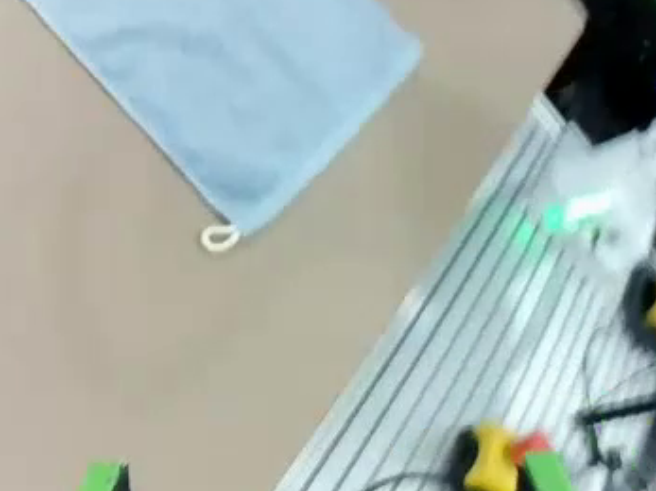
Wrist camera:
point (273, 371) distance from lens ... 51.8 cm
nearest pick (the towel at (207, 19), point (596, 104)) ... The towel at (207, 19)
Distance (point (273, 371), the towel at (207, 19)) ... 31.7 cm
